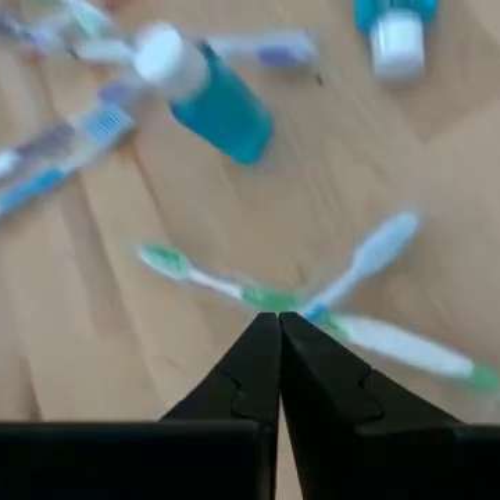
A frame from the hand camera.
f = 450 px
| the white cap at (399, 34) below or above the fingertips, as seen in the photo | above |
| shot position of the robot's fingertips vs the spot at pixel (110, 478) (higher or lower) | higher |
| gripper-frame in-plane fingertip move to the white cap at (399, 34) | 6.3 centimetres to the right / 7.7 centimetres up |
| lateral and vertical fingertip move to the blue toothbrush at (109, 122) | 8.8 centimetres to the left / 3.3 centimetres up |
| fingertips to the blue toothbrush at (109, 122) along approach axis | 19.3 centimetres |
